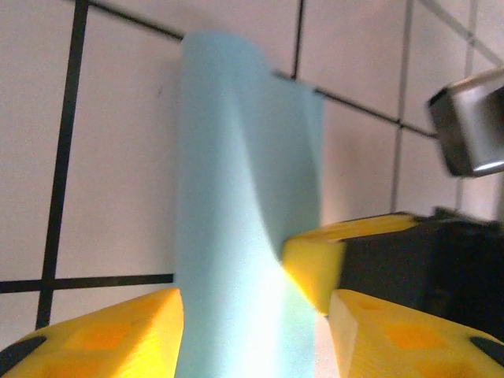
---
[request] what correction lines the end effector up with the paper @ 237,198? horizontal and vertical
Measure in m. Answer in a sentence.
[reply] Translate 0.008 m left and 0.004 m up.
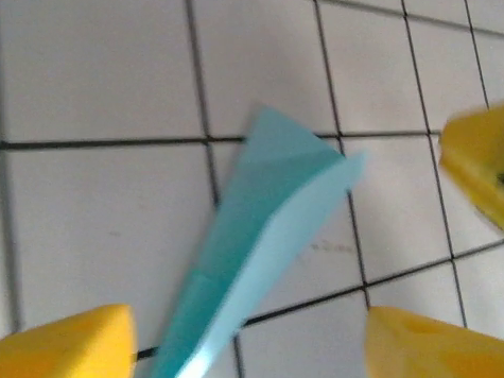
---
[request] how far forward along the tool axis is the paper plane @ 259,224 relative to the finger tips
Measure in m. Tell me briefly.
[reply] Around 0.132 m forward.
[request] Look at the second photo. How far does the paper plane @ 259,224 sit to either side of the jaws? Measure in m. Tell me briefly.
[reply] Approximately 0.008 m right.
